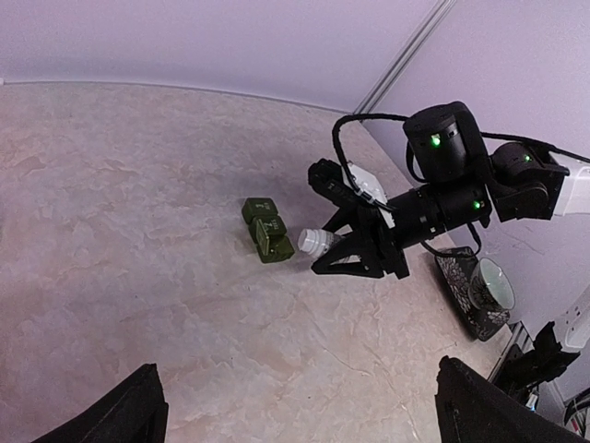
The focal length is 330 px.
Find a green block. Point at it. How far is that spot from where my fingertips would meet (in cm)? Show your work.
Where the fingertips would meet: pixel (299, 383), depth ~ 9.4 cm
Green block: pixel (256, 207), depth ~ 41.2 cm
Forward = object depth - fingertip depth = 41.2 - 9.4 = 31.8 cm
Right of the fingertips ~ -5.1 cm
Down from the fingertips ~ -6.9 cm
Distance = sqrt(forward**2 + right**2 + down**2) = sqrt(31.8**2 + (-5.1)**2 + (-6.9)**2) = 32.9 cm
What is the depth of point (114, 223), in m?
0.319
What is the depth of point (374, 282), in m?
0.471
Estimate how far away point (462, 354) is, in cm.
46.6
